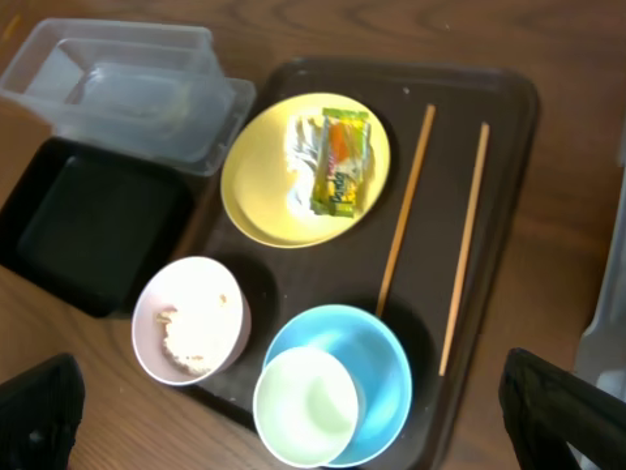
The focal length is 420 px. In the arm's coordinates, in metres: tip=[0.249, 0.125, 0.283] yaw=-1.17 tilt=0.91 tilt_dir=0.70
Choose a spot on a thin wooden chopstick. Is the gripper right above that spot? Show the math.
Thin wooden chopstick: pixel (485, 128)
Going straight down, the gripper lands at: (408, 414)
Gap right in the image ≈ 0.099 m
Gap up in the image ≈ 0.254 m
Image right, in the arm's axes = (cos(yaw), sin(yaw)) = (cos(-1.17), sin(-1.17)) = (0.390, -0.921)
Image up, in the arm's axes = (-sin(yaw), cos(yaw)) = (0.921, 0.390)
Move = gap right × image right + gap up × image up = 0.099 × (0.390, -0.921) + 0.254 × (0.921, 0.390) = (0.273, 0.008) m
Target = tip + move = (0.249, 0.125) + (0.273, 0.008) = (0.522, 0.133) m
Distance to move = √(0.273² + 0.008²) = 0.273 m
Lined up (within 0.02 m)? 0.273 ≥ 0.02, so no
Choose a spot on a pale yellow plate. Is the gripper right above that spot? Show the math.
Pale yellow plate: pixel (256, 180)
Going straight down, the gripper lands at: (408, 414)
Gap right in the image ≈ -0.143 m
Gap up in the image ≈ 0.245 m
Image right, in the arm's axes = (cos(yaw), sin(yaw)) = (cos(-1.17), sin(-1.17)) = (0.390, -0.921)
Image up, in the arm's axes = (-sin(yaw), cos(yaw)) = (0.921, 0.390)
Move = gap right × image right + gap up × image up = -0.143 × (0.390, -0.921) + 0.245 × (0.921, 0.390) = (0.170, 0.227) m
Target = tip + move = (0.249, 0.125) + (0.170, 0.227) = (0.419, 0.352) m
Distance to move = √(0.170² + 0.227²) = 0.284 m
Lined up (within 0.02 m)? 0.284 ≥ 0.02, so no
